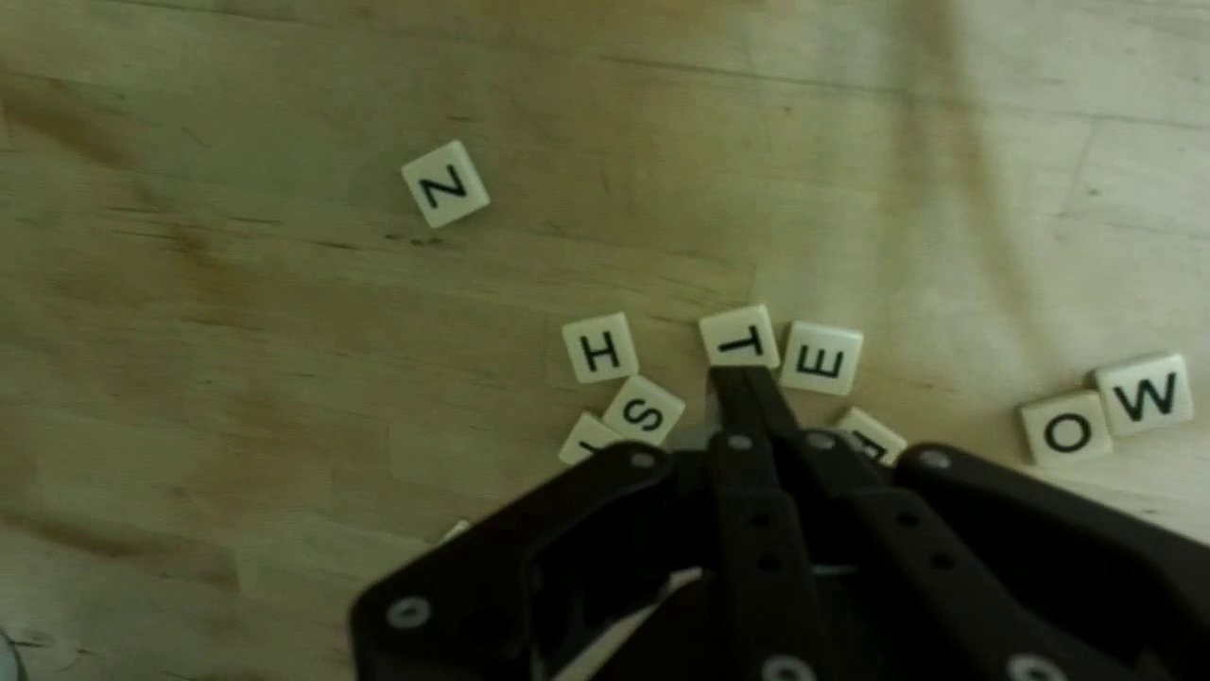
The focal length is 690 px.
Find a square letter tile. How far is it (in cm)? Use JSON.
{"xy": [442, 181], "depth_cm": 18.9}
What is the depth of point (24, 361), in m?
0.25
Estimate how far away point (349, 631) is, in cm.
8.0
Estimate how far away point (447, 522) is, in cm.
24.0
